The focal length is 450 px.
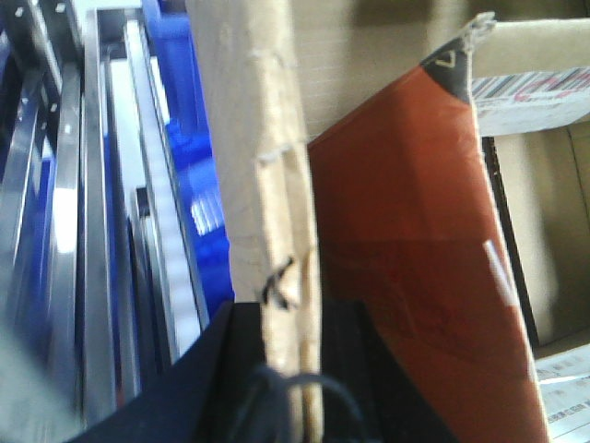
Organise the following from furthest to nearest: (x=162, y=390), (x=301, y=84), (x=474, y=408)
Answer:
(x=301, y=84) → (x=474, y=408) → (x=162, y=390)

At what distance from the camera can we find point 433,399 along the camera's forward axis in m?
0.200

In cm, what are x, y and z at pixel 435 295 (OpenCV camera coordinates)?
(5.7, 3.6, 17.4)

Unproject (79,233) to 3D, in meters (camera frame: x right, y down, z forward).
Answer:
(-0.210, 0.033, 0.474)

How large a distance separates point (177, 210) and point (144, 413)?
1.557 feet

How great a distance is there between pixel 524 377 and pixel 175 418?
0.398 feet

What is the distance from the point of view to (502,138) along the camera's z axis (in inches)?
11.92

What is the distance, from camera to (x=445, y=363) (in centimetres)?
18.3

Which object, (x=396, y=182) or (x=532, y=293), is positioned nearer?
(x=396, y=182)

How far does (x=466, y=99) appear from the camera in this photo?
138 millimetres

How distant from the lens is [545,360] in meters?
0.263

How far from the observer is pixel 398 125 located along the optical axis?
0.166 m

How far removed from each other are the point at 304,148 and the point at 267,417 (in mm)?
48

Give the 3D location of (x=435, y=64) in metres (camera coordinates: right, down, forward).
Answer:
(0.048, -0.043, 0.145)

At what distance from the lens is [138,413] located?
0.069m

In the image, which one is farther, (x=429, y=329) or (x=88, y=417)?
(x=88, y=417)

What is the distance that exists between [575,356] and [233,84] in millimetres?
262

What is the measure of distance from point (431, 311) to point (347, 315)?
0.099 m

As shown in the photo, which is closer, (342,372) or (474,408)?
(342,372)

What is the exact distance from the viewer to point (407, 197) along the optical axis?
17.1 centimetres

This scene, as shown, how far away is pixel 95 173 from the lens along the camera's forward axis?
543mm

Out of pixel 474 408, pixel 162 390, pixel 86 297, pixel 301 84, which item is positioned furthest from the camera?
pixel 86 297

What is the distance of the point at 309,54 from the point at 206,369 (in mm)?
246
